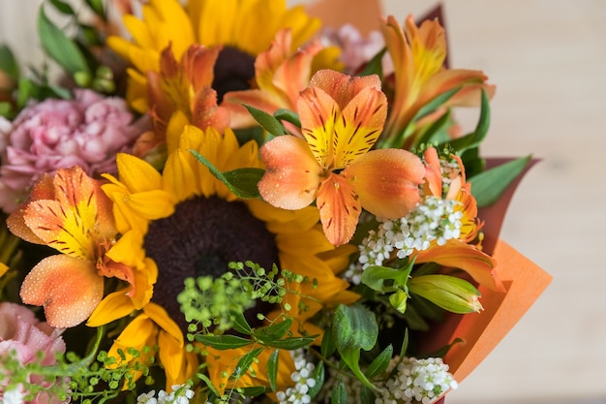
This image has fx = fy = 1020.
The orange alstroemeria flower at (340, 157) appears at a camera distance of 14.6 inches.
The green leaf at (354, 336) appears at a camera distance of 15.1 inches.
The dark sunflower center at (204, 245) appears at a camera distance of 16.7 inches.
